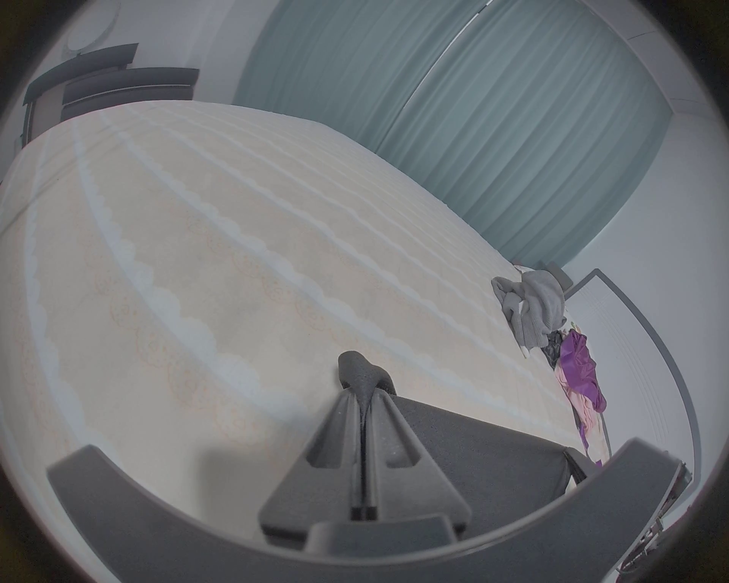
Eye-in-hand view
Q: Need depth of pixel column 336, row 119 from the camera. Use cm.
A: I'd estimate 115.4 centimeters.
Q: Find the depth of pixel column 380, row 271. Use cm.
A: It's 20.3 centimeters away.
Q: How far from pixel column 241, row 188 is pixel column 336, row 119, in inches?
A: About 59.8 inches.
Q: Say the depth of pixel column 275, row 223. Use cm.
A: The depth is 16.7 centimeters.
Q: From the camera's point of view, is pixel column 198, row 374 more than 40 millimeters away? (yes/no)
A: Yes
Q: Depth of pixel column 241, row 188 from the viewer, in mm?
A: 174 millimeters from the camera.
